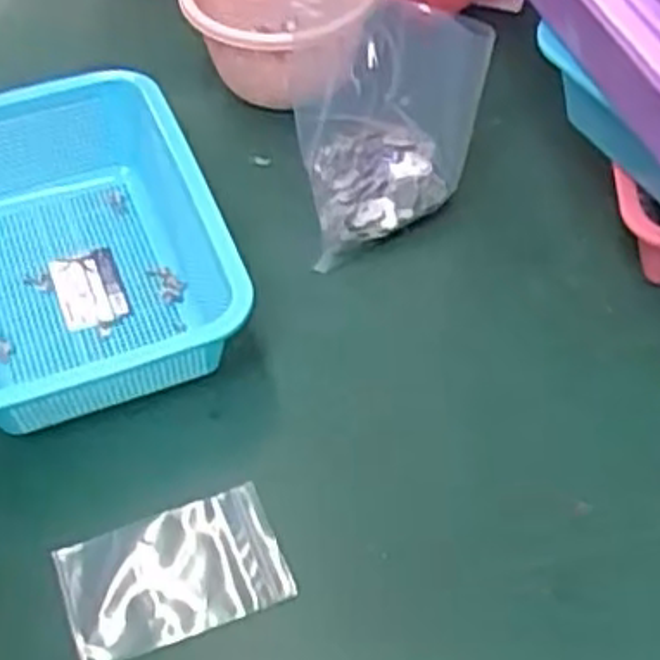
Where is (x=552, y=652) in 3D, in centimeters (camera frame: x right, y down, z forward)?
(12.1, 17.6, 52.5)

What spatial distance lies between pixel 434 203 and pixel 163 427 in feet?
0.813

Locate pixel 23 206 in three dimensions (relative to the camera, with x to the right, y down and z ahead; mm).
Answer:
(-219, -87, 724)

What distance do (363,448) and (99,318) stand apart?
7.91 inches

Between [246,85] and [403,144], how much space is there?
0.154m

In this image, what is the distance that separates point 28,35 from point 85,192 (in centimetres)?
23.8

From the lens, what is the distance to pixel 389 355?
651 mm

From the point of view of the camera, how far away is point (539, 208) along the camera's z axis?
2.350ft

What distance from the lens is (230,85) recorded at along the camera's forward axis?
0.797m

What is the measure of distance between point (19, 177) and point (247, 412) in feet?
0.844

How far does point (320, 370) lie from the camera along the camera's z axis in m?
0.646

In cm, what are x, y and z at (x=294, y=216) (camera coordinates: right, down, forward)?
(-2.6, -8.2, 73.8)

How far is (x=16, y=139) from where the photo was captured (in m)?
0.710

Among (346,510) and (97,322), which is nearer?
(346,510)

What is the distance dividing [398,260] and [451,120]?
0.341ft

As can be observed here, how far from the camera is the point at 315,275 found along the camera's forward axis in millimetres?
702

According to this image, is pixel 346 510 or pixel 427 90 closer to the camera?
pixel 346 510

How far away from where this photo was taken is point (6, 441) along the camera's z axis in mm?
616

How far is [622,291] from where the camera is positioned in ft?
2.160

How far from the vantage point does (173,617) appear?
0.535 metres
